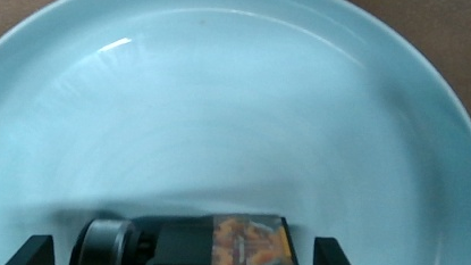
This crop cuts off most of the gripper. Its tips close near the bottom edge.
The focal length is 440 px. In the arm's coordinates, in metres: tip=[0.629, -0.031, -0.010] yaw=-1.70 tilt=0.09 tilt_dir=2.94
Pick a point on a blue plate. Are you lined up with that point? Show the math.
Blue plate: at (174, 90)
Going straight down, the gripper lands at: (183, 261)
Offset right in the picture ≈ 0.000 m
Offset up in the picture ≈ 0.068 m
Picture right, in the arm's axes = (cos(yaw), sin(yaw)) = (cos(-1.70), sin(-1.70)) = (-0.129, -0.992)
Picture up, in the arm's axes = (-sin(yaw), cos(yaw)) = (0.992, -0.129)
Move = offset right × picture right + offset up × picture up = 0.000 × (-0.129, -0.992) + 0.068 × (0.992, -0.129) = (0.067, -0.009) m
New position = tip + move = (0.629, -0.031) + (0.067, -0.009) = (0.696, -0.040) m
Length of the move = √(0.067² + (-0.009)²) = 0.068 m
Lined up (within 0.02 m)? 0.068 ≥ 0.02, so no
